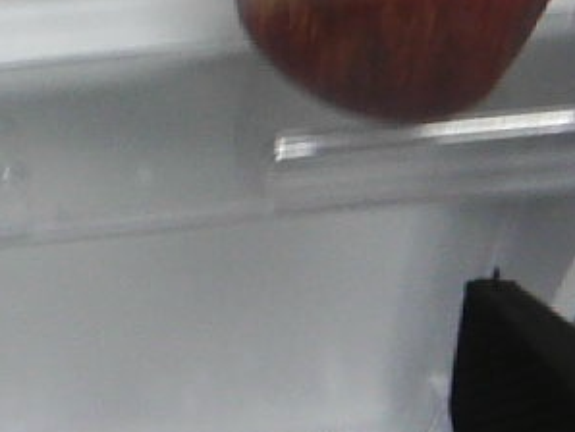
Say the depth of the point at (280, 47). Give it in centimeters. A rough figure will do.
22 centimeters
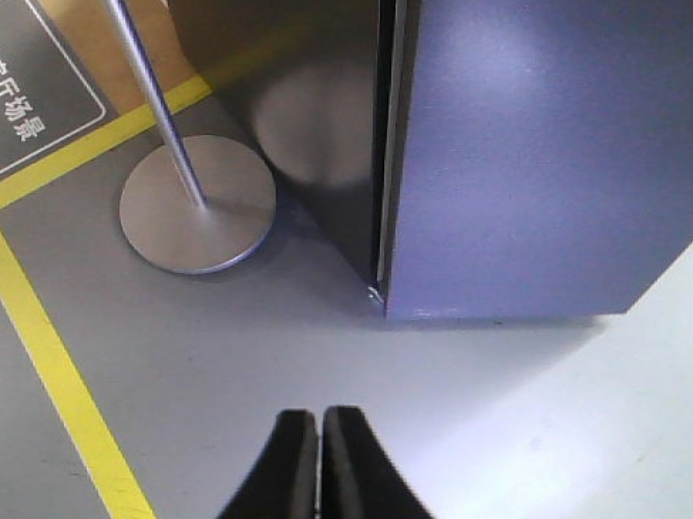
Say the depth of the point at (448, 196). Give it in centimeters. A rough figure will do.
78 centimeters
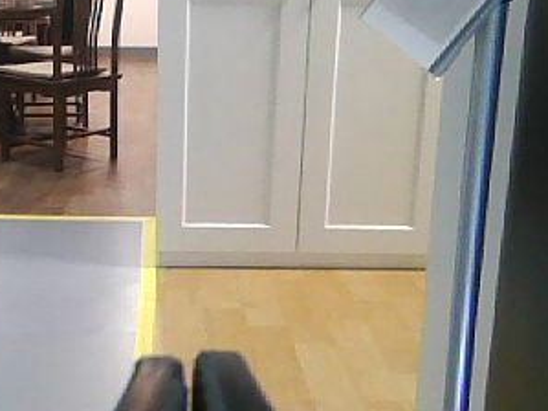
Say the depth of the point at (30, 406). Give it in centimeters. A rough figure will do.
207 centimeters
